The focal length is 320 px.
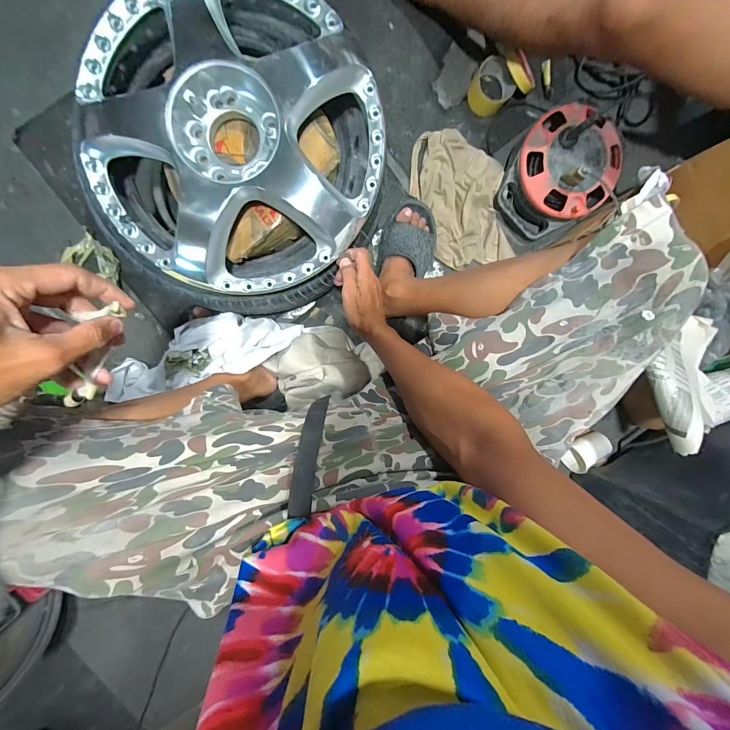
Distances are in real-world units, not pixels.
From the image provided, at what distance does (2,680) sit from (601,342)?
1.084 m

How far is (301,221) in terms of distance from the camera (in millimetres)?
487

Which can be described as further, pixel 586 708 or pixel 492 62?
pixel 492 62

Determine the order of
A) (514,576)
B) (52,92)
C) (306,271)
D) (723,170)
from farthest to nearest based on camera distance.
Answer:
(52,92) → (723,170) → (306,271) → (514,576)

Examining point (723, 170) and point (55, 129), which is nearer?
point (723, 170)

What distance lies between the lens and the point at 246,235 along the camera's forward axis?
1.689 feet

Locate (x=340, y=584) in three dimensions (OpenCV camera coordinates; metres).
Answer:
(-0.017, 0.151, 0.223)

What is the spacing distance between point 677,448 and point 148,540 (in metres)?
0.778

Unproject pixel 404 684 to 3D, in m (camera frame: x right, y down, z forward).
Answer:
(0.019, 0.153, 0.156)

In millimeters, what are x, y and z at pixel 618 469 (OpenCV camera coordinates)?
(558, 231, 716)

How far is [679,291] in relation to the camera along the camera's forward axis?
0.992 ft

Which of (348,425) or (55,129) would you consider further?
(55,129)

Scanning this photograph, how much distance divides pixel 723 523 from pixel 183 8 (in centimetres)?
103.1

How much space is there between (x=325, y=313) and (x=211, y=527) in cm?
48.2

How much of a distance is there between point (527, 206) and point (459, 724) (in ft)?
2.589

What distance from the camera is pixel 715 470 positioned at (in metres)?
0.568

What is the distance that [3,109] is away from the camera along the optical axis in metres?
0.666

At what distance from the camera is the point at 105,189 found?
1.593 feet

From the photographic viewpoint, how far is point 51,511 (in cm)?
27.7

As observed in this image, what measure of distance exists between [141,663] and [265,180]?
1.095m

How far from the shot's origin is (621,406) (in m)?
0.776

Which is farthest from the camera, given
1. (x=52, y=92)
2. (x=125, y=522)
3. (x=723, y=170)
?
(x=52, y=92)

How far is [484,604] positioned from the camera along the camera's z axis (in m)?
0.184
